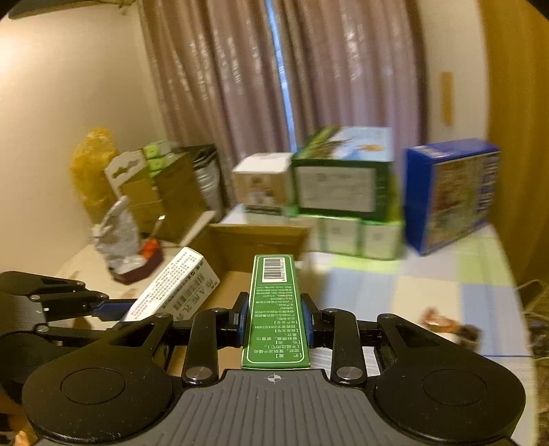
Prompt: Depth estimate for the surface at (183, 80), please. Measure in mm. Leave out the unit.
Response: 1512

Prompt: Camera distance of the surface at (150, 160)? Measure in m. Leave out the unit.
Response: 1.393

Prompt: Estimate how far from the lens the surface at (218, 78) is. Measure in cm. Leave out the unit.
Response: 140.1

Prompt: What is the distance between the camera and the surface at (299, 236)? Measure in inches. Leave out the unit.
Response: 18.4

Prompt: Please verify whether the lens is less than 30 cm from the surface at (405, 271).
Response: No.

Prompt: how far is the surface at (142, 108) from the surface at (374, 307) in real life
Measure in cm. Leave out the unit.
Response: 205.8

